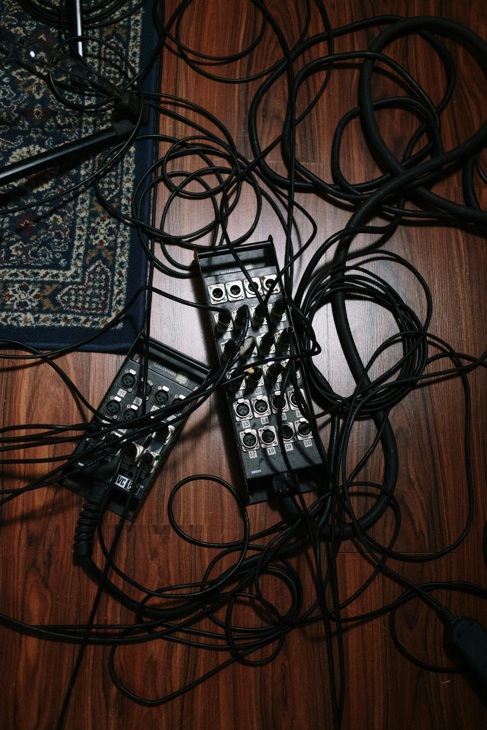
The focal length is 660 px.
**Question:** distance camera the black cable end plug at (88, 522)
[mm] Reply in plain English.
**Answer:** In camera coordinates, the black cable end plug at (88, 522) has a depth of 980 mm.

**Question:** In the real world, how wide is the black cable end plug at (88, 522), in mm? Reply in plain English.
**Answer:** The black cable end plug at (88, 522) has a width of 29 mm.

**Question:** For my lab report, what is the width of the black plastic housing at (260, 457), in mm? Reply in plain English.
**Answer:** The real width of the black plastic housing at (260, 457) is roughly 121 mm.

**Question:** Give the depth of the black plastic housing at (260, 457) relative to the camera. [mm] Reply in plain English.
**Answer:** The distance from the camera to the black plastic housing at (260, 457) is 990 mm.

